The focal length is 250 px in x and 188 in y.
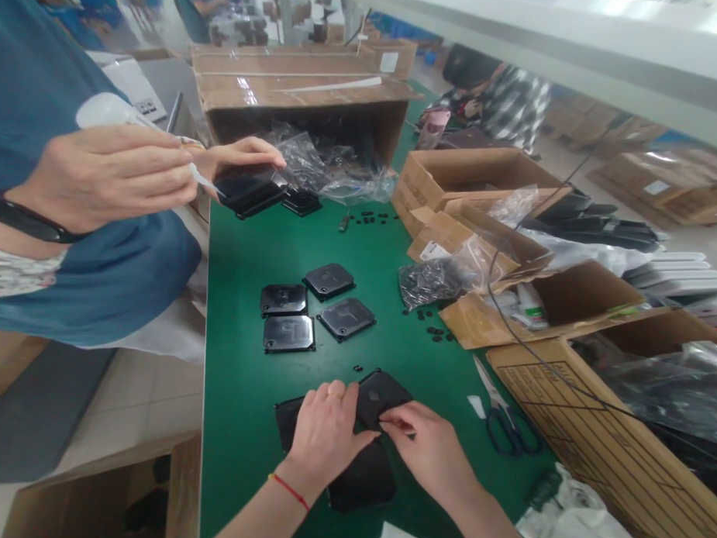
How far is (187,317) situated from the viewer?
60.3 centimetres

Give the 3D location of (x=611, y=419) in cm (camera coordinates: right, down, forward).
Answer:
(29.0, 23.3, 31.3)

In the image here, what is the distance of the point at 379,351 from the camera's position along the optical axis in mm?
474

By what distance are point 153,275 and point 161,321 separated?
0.619 feet

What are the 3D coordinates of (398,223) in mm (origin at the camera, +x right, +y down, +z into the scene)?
(109, -171, 722)

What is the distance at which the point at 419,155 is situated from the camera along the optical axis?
0.653m

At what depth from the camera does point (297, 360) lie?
1.426ft

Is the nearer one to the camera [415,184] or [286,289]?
[286,289]

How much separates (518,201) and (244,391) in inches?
28.03

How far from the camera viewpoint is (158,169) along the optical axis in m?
0.169

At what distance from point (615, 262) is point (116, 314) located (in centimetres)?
93.1

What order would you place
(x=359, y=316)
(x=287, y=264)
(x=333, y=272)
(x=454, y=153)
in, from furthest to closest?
1. (x=454, y=153)
2. (x=287, y=264)
3. (x=333, y=272)
4. (x=359, y=316)

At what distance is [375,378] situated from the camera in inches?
16.41

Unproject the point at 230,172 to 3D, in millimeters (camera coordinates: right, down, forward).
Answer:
(-167, -165, 307)

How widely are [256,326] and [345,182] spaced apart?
556 millimetres

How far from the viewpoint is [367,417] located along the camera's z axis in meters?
0.371

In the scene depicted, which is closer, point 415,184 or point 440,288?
point 440,288

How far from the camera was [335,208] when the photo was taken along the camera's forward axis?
0.736 meters

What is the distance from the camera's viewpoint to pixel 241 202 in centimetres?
29.7

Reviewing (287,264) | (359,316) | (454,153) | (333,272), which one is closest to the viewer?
(359,316)

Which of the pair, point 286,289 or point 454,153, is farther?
point 454,153

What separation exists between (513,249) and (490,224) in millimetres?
80

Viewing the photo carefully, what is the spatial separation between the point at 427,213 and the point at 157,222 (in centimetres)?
51.0
